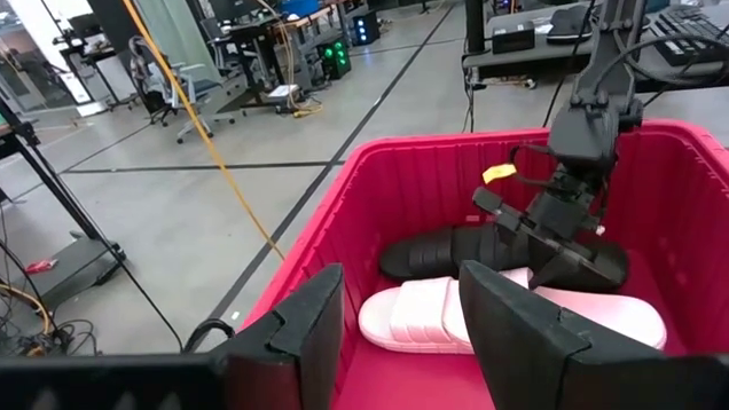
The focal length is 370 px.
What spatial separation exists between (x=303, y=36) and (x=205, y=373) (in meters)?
5.307

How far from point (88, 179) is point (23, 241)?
110.1 centimetres

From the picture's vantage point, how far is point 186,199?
3.001 meters

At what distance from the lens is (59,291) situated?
7.120ft

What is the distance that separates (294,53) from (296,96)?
24.32 inches

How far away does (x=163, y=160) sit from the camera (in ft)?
12.448

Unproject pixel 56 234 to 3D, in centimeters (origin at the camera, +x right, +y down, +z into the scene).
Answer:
(-240.5, 22.9, 287.9)

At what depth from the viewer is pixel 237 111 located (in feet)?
14.875

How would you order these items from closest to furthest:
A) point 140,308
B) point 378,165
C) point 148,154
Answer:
point 378,165 → point 140,308 → point 148,154

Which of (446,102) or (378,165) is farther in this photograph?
(446,102)

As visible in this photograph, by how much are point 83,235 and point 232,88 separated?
2.879m

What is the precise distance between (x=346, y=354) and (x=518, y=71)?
926 mm

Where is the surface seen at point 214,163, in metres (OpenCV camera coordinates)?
(-1.400, -0.392, 3.479)

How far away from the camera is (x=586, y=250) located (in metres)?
0.414

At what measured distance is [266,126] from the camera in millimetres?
4014

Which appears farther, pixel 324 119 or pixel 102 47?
pixel 102 47

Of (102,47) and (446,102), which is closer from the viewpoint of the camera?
(446,102)

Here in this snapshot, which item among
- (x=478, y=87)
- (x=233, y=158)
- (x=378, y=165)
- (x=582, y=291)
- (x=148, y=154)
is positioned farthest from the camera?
(x=148, y=154)

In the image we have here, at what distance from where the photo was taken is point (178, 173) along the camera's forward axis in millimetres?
3469

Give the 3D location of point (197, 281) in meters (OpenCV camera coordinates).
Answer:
(-0.965, 0.442, 2.142)

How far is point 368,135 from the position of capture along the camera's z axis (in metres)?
3.280

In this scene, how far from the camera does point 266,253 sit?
2219mm

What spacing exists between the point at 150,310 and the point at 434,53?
4.450 meters
